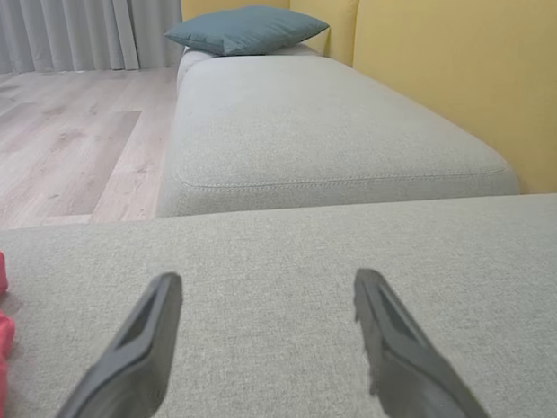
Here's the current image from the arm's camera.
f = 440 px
Looking at this photo, is point (405, 32) or the blue pillow at pixel (246, 28) farther from where the picture was taken?

the blue pillow at pixel (246, 28)

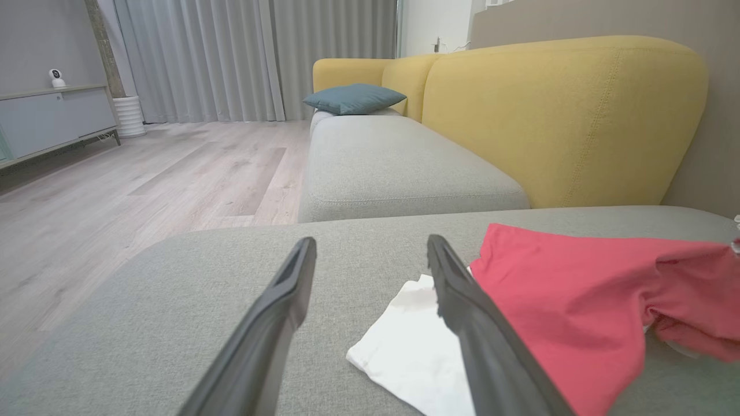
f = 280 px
Looking at this photo, is point (271, 51) or the garment at pixel (555, 300) farther from where the picture was taken?

point (271, 51)

